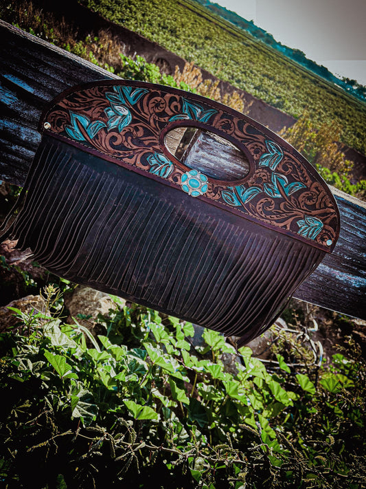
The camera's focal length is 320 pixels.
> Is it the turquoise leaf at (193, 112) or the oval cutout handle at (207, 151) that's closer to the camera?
The turquoise leaf
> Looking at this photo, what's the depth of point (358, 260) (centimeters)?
Around 47.1 cm
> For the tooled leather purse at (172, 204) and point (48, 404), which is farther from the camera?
Point (48, 404)
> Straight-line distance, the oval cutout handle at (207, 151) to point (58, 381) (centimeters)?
Around 43.9 cm
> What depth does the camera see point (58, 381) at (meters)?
Around 0.535 m
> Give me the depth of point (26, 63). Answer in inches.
Around 13.9 in
